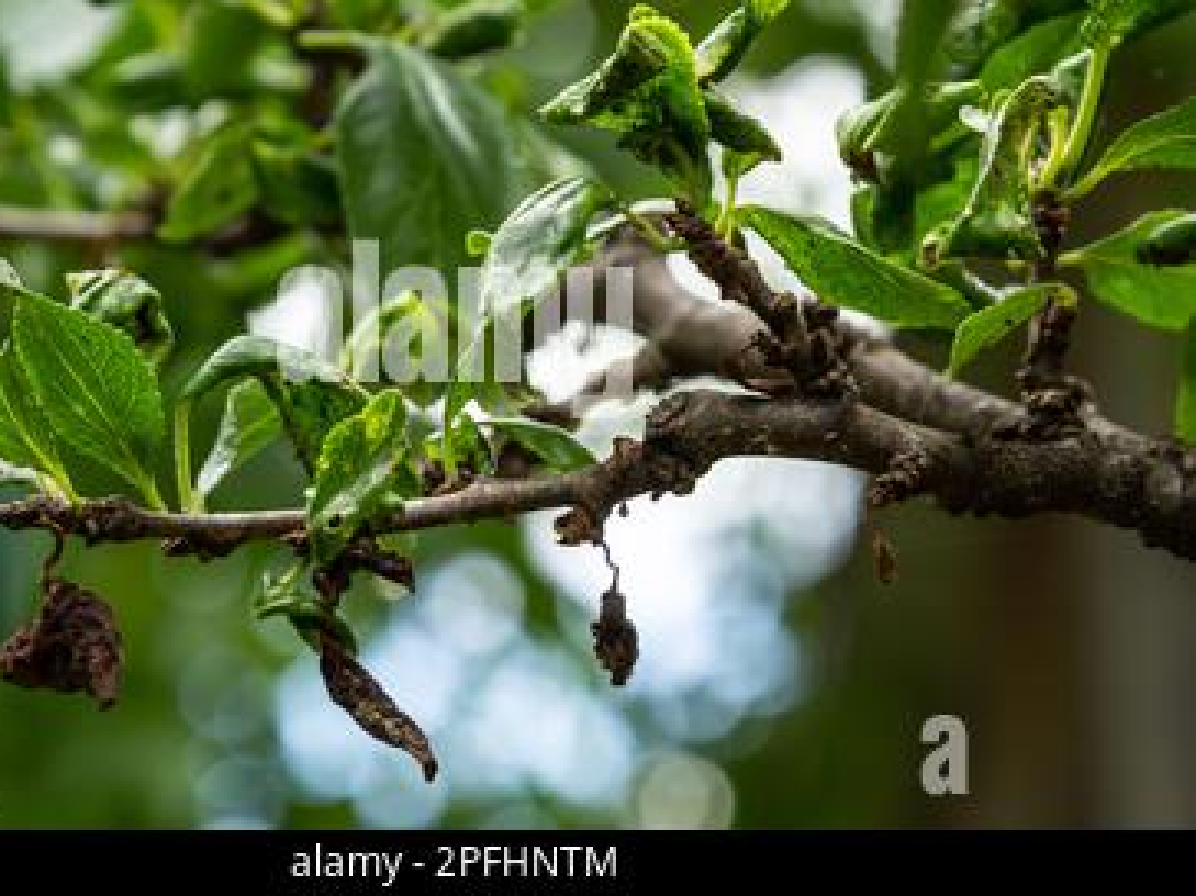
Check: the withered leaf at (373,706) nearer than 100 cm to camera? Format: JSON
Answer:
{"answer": true}
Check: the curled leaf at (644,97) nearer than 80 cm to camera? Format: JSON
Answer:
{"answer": true}
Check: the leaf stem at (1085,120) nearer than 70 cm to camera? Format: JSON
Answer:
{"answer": true}
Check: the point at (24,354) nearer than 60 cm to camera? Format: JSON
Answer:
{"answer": true}
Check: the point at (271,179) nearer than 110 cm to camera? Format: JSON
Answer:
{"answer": true}
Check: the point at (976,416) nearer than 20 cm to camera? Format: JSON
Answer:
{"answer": false}
